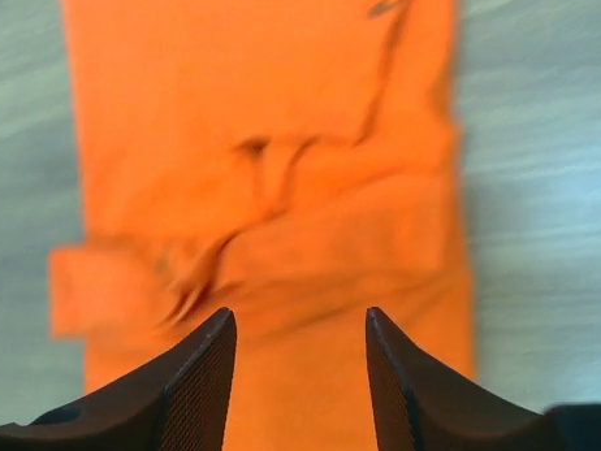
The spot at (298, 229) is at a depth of 9.2 inches.
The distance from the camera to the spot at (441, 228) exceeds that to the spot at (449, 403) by 5.3 inches.
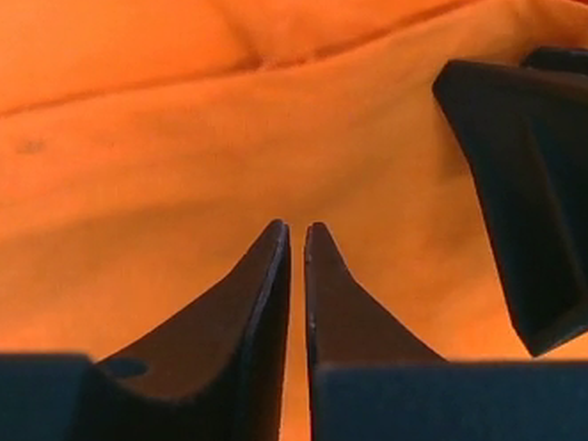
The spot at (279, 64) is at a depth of 7.2 inches.
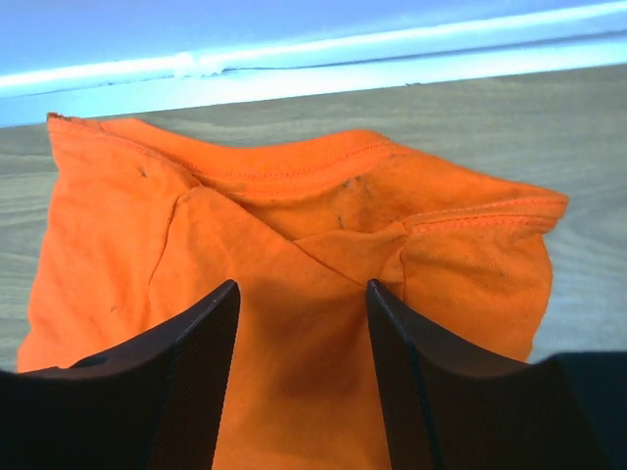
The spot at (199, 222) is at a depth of 6.7 inches.
